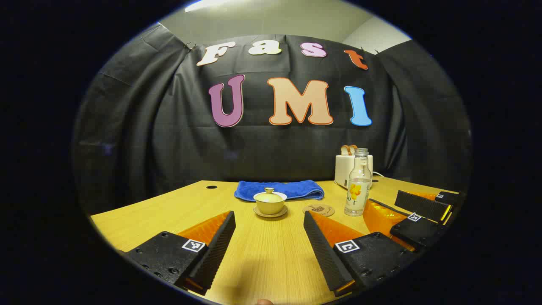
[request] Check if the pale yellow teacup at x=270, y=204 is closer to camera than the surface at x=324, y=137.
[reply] yes
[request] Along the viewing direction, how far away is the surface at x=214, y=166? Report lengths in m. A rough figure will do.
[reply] The surface at x=214, y=166 sits about 0.72 metres away.
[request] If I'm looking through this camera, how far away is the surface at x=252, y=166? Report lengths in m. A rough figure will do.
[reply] The depth is 0.71 metres.
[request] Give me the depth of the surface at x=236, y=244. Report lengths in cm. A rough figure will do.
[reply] Somewhere near 19 centimetres.
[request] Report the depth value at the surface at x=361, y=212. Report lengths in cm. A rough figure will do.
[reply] Close to 25 centimetres.
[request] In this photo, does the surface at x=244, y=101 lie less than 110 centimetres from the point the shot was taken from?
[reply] yes
